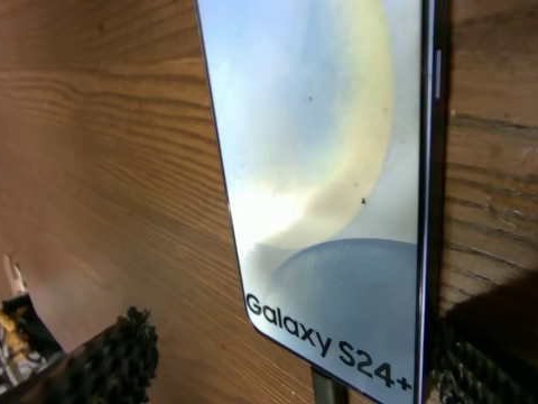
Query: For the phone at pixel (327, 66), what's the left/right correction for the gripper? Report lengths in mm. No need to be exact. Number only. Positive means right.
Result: 6
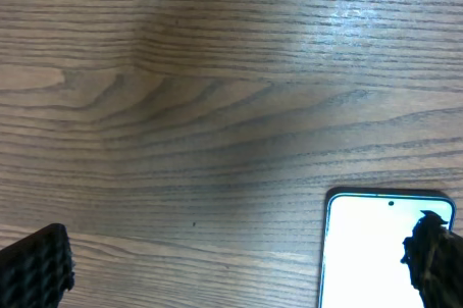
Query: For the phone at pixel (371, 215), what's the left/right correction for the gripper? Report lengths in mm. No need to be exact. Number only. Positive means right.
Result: 91
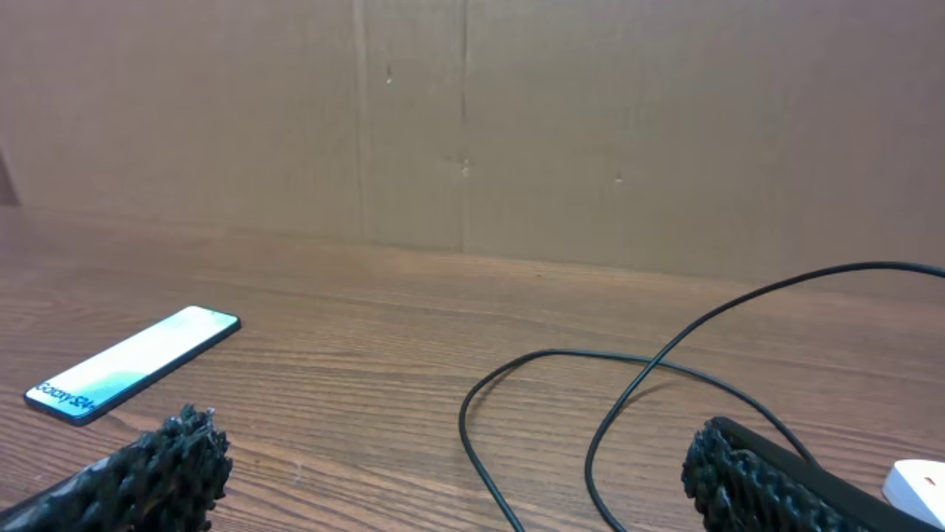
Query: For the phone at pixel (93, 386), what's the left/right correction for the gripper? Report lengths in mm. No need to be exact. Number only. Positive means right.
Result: -305
